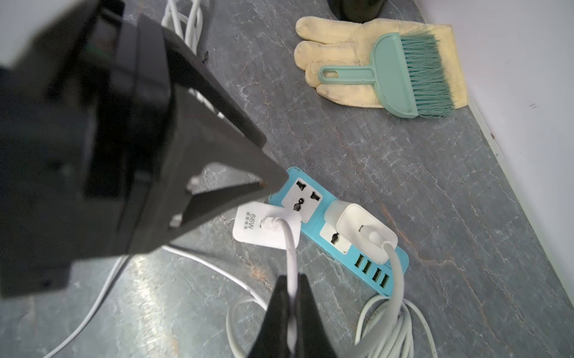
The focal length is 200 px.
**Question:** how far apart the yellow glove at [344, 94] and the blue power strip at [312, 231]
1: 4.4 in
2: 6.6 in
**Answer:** 2

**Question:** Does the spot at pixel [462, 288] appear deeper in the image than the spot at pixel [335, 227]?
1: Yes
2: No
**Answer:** 1

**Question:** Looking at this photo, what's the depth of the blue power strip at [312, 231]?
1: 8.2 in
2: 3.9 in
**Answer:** 1

